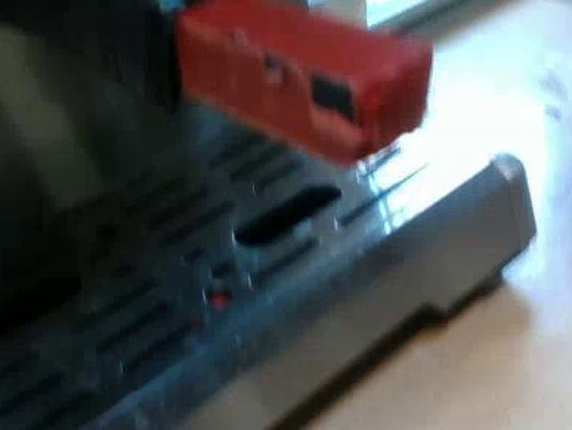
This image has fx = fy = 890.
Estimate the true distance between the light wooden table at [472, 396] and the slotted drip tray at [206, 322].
11.4 cm
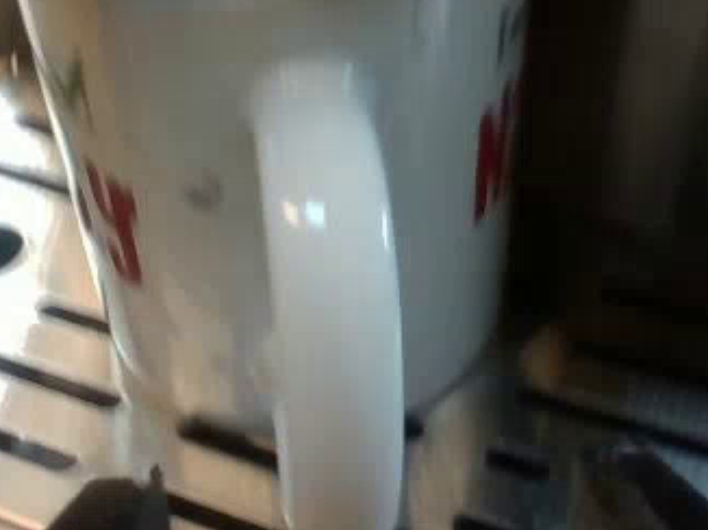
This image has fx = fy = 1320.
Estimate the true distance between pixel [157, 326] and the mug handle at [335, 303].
8.0 cm
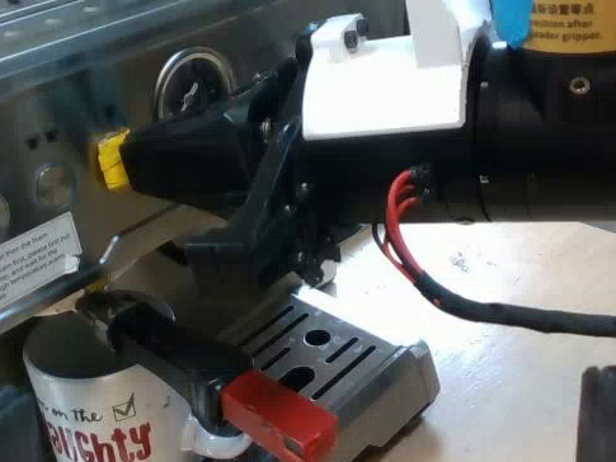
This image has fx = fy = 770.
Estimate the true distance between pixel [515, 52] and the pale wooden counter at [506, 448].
35.1 cm
